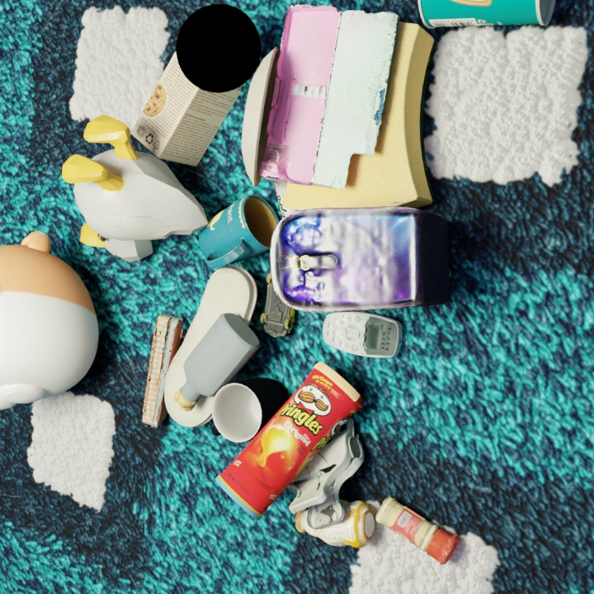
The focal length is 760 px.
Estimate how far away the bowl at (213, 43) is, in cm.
103.6
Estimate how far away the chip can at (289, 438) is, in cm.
102.9
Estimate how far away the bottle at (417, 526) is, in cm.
101.2
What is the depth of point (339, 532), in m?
1.028
